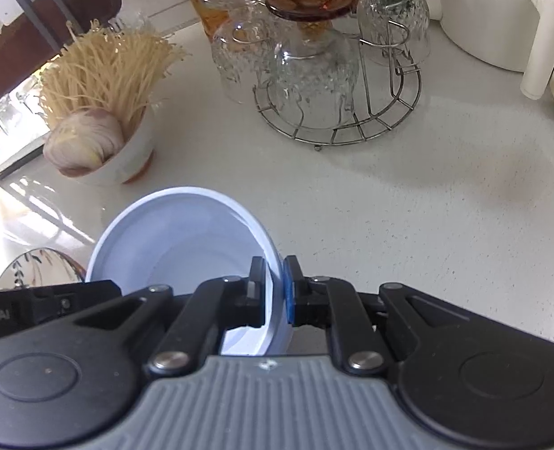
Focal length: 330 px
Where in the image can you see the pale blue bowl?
[175, 239]
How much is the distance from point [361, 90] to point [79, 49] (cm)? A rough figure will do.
29
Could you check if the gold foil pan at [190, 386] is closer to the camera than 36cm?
Not found.
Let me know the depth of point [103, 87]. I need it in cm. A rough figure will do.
26
